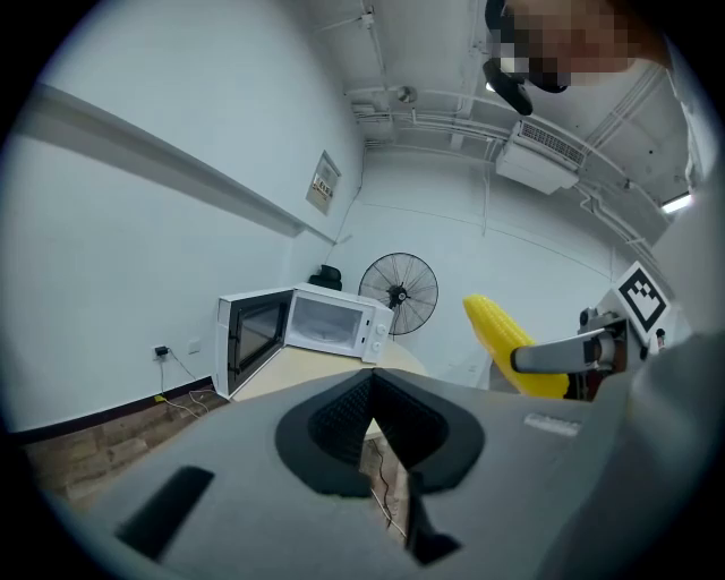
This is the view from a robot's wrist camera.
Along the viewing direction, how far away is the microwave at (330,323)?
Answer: 95.3 centimetres
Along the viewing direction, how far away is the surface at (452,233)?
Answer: 190.5 centimetres
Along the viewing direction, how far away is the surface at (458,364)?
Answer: 187.9 centimetres
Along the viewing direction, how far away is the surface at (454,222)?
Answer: 189.6 centimetres
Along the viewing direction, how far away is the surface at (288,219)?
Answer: 147.3 centimetres
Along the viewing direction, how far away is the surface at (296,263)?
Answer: 163.8 centimetres
